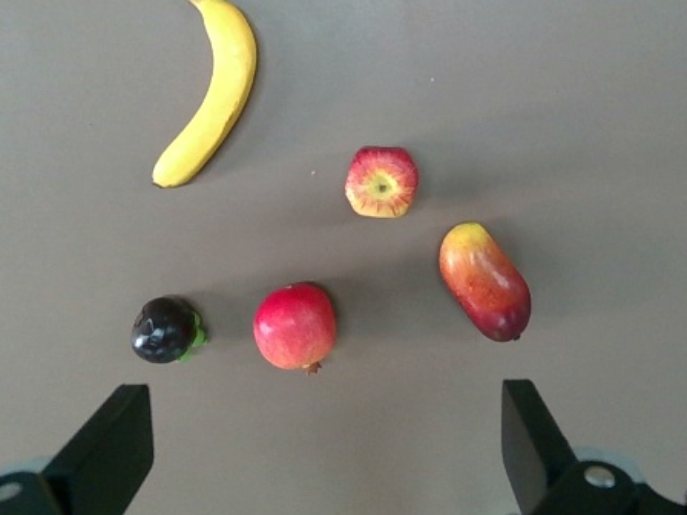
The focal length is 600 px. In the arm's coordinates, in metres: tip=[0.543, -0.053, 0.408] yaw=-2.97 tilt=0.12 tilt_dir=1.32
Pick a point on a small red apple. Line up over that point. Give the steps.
Small red apple: pixel (381, 181)
Spot straight below the gripper: (376, 161)
Gap right in the image ≈ 0.003 m
Gap up in the image ≈ -0.017 m
Image right, in the arm's axes = (cos(yaw), sin(yaw)) = (cos(-2.97), sin(-2.97)) = (-0.985, -0.171)
Image up, in the arm's axes = (-sin(yaw), cos(yaw)) = (0.171, -0.985)
Move = gap right × image right + gap up × image up = 0.003 × (-0.985, -0.171) + (-0.017) × (0.171, -0.985) = (-0.006, 0.016) m
New position = tip + move = (0.543, -0.053) + (-0.006, 0.016) = (0.537, -0.037) m
Length of the move = √((-0.006)² + 0.016²) = 0.017 m
Lined up before the move (within 0.02 m)? 0.017 < 0.02, so yes
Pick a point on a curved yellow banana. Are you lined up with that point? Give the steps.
Curved yellow banana: pixel (213, 89)
Spot straight below the gripper: (376, 161)
Gap right in the image ≈ -0.146 m
Gap up in the image ≈ 0.063 m
Image right, in the arm's axes = (cos(yaw), sin(yaw)) = (cos(-2.97), sin(-2.97)) = (-0.985, -0.171)
Image up, in the arm's axes = (-sin(yaw), cos(yaw)) = (0.171, -0.985)
Move = gap right × image right + gap up × image up = -0.146 × (-0.985, -0.171) + 0.063 × (0.171, -0.985) = (0.155, -0.037) m
New position = tip + move = (0.543, -0.053) + (0.155, -0.037) = (0.698, -0.090) m
Length of the move = √(0.155² + (-0.037)²) = 0.159 m
Lined up (within 0.02 m)? 0.159 ≥ 0.02, so no
